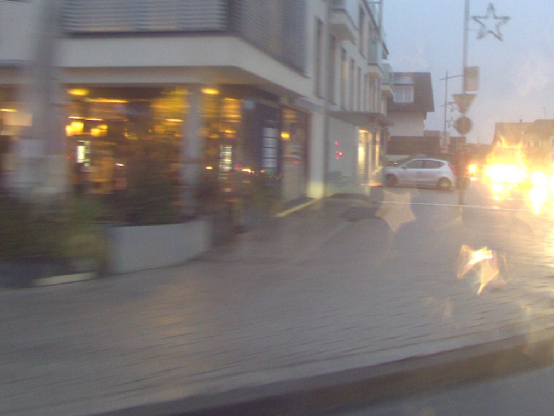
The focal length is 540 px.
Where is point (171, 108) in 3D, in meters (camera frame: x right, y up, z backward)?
(-2.04, 1.89, -10.78)

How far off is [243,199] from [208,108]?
1.85 metres

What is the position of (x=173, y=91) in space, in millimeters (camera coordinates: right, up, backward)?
(-2098, 2301, -11179)

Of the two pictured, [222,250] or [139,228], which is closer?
[139,228]

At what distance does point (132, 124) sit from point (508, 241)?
8.15 metres

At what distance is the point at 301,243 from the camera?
9688 mm

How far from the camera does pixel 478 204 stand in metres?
17.1

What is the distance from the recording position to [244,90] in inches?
427

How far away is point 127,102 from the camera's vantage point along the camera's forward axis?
13617 millimetres

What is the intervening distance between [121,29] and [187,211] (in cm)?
310

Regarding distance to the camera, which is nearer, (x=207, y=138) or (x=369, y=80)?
(x=207, y=138)

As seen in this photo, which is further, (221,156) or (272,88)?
(272,88)

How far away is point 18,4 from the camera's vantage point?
19.6ft

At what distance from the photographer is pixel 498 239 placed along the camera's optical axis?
967 cm

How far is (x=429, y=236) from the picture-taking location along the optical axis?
9.84 meters

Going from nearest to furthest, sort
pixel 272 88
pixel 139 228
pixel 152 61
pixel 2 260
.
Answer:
pixel 2 260 < pixel 139 228 < pixel 152 61 < pixel 272 88

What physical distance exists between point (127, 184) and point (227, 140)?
11.4ft

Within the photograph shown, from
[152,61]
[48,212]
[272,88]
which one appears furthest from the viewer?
[272,88]

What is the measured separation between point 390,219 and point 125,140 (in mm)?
6234

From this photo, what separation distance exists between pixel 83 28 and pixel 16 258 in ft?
15.7

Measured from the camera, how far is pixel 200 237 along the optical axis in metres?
8.77

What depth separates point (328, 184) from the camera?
1927cm

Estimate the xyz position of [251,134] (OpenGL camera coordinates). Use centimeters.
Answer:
(-52, 147, -1136)
